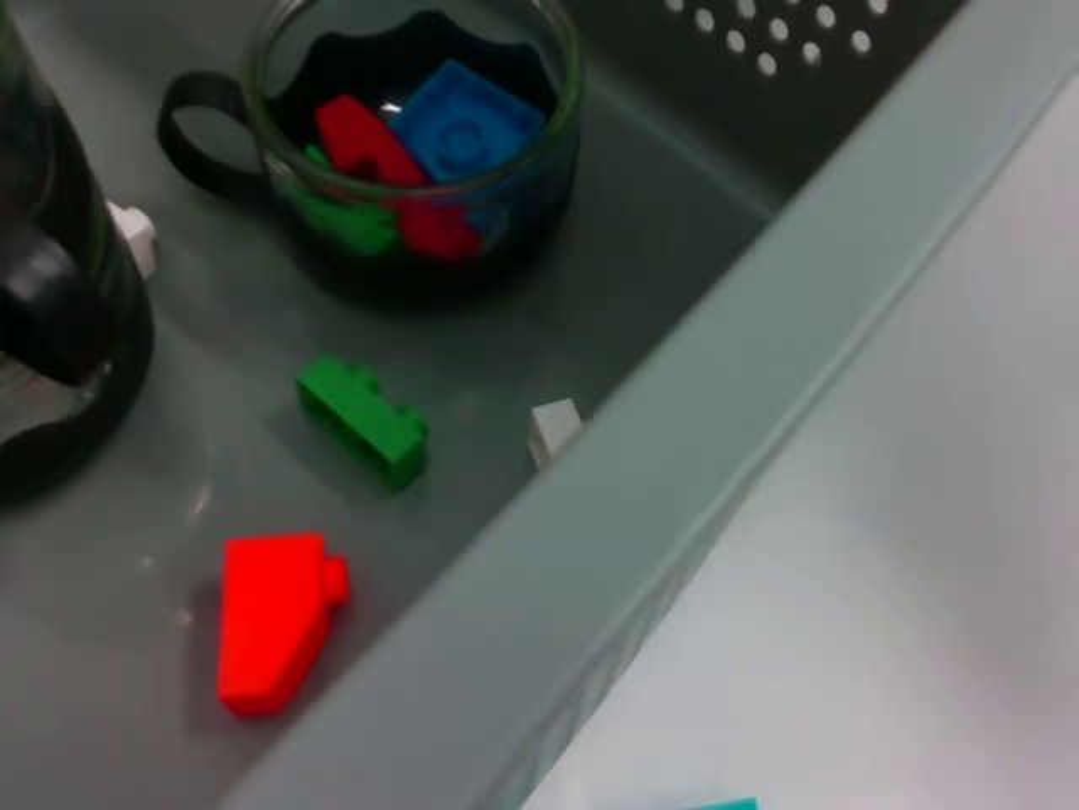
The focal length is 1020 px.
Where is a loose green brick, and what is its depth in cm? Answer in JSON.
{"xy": [365, 422], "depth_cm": 20.9}
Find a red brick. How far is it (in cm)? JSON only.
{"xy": [270, 615], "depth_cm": 18.8}
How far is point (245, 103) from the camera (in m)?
0.208
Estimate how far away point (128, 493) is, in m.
0.215
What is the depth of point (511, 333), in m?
0.238
